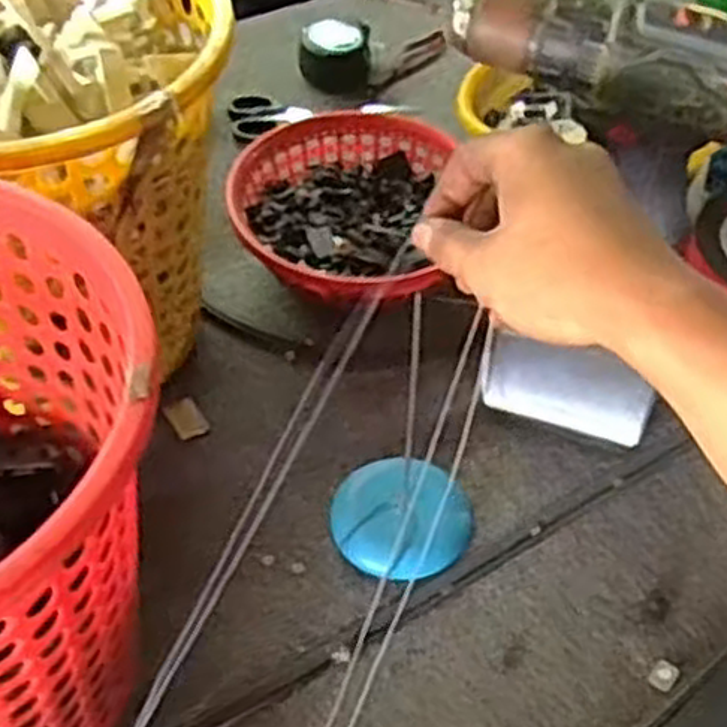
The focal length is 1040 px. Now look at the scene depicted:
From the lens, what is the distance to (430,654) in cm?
60.3

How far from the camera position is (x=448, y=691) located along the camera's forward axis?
1.937ft

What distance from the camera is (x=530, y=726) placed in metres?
0.577

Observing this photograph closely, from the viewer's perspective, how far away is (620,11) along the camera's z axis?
513 mm

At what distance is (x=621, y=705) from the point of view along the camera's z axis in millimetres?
587

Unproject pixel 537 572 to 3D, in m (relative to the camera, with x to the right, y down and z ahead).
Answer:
(0.109, 0.130, 0.644)

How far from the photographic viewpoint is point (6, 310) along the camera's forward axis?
0.514 metres

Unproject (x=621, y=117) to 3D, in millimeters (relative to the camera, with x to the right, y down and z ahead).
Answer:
(133, -127, 535)

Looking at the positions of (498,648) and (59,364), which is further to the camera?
(498,648)

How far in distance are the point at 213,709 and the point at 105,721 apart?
0.220 ft

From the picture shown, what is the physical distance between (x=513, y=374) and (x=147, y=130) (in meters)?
0.294

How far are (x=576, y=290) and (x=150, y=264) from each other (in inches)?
11.38

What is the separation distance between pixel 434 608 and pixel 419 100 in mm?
540

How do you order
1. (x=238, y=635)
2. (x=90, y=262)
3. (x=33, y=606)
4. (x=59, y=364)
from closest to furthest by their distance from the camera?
(x=33, y=606) → (x=90, y=262) → (x=59, y=364) → (x=238, y=635)

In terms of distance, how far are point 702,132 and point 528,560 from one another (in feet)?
0.926

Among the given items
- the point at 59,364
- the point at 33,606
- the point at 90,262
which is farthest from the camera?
the point at 59,364

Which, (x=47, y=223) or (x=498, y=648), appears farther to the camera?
(x=498, y=648)

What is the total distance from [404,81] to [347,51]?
0.072 meters

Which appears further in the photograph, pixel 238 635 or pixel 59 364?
pixel 238 635

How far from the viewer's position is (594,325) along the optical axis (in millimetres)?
410

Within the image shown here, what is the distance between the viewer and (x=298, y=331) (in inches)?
30.10

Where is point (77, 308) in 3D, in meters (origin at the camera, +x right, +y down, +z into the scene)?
(-0.131, -0.025, 0.487)

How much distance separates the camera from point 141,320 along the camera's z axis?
1.377 feet
